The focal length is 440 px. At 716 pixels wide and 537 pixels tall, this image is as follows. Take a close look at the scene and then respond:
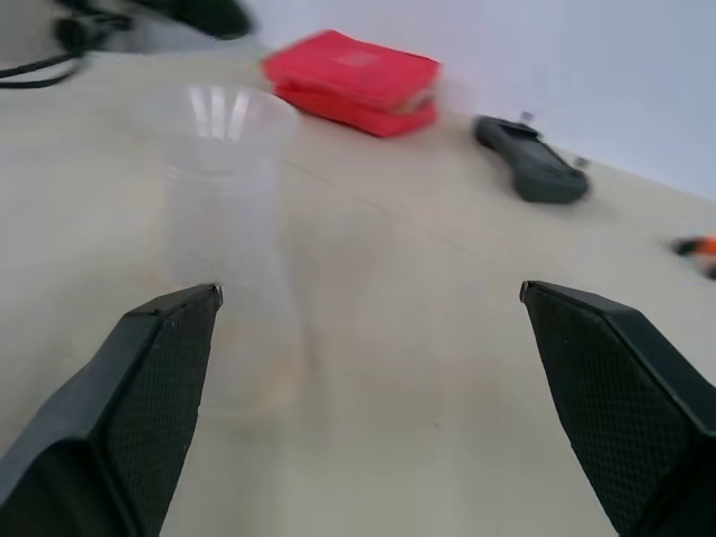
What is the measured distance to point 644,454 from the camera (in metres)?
0.06

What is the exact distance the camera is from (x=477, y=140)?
0.68 metres

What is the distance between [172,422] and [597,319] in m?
0.07

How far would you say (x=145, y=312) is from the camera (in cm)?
7.7

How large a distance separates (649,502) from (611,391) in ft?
0.05

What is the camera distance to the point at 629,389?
6.5 centimetres

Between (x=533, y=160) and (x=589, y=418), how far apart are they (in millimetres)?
513

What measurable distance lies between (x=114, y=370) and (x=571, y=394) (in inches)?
3.06

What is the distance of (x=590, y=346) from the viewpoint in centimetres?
7.5

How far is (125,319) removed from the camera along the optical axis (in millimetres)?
74

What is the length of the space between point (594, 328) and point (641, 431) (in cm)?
1.7

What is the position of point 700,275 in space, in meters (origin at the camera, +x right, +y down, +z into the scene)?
(0.350, 0.007, 0.430)

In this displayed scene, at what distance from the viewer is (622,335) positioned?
0.225ft

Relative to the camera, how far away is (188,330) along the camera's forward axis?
8.2cm

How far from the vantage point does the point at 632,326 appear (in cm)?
7.1

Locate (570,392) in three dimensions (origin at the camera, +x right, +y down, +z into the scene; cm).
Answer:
(4.2, 2.3, 8.2)

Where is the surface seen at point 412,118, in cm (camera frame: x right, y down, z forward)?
(9.4, -22.4, 65.2)
